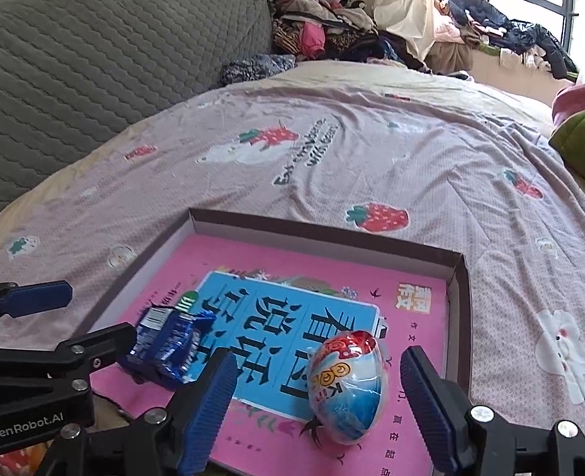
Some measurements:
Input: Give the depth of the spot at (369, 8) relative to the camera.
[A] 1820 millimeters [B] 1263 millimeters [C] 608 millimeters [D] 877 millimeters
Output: [A]
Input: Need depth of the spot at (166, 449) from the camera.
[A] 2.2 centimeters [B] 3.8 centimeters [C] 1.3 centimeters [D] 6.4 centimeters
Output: [D]
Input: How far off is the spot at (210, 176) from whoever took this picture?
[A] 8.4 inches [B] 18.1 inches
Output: [B]
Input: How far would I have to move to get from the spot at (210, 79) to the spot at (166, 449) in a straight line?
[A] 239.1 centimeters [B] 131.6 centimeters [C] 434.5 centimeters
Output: [B]
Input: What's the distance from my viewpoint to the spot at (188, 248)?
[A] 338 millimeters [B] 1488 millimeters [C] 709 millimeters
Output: [A]
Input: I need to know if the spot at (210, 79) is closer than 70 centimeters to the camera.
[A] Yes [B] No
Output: [B]
